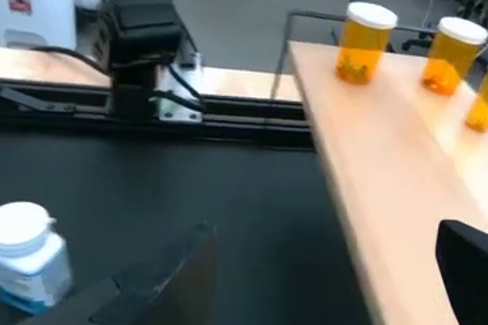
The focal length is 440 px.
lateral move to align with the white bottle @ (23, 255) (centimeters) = 19.4 to the left
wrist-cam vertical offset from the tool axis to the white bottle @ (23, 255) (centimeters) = 11.2 down
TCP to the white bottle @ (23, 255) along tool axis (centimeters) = 16.5
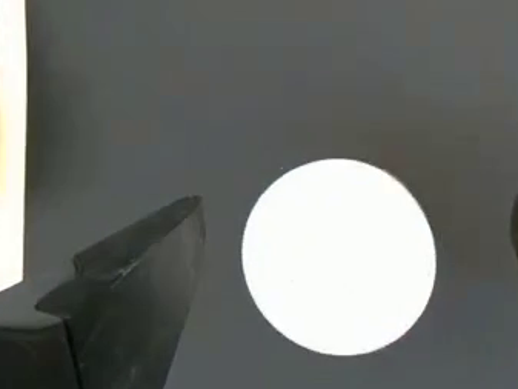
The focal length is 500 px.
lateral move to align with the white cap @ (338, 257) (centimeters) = 0.4 to the left
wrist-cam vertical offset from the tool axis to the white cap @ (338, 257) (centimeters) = 1.5 down
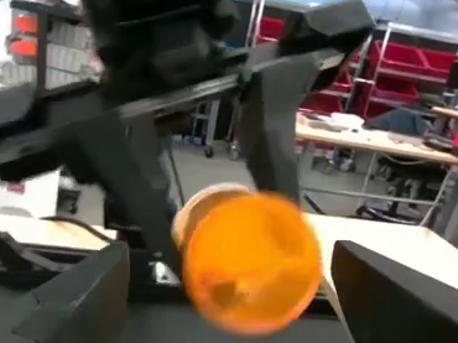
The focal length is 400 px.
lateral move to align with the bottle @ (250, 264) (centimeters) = 0.7 to the right
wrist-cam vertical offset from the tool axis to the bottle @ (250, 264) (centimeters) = 0.6 down
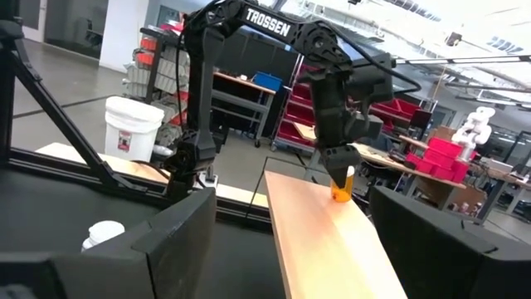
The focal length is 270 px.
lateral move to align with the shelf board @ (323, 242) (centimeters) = 6.9 to the right
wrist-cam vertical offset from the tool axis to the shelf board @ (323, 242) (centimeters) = 19.5 down
